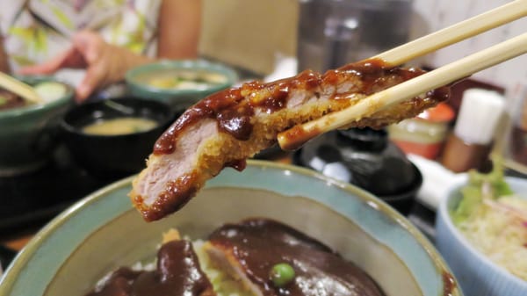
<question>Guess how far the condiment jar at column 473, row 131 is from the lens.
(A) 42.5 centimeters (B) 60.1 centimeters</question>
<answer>B</answer>
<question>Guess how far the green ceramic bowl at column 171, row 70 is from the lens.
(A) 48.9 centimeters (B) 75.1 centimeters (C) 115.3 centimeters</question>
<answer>B</answer>
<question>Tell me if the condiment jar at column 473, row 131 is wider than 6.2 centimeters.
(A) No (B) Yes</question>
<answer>A</answer>
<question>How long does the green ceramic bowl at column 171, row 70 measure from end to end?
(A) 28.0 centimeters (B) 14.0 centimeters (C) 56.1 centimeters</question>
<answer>B</answer>
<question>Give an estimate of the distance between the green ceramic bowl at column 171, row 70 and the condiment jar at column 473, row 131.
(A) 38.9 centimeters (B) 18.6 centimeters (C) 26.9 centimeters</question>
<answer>A</answer>
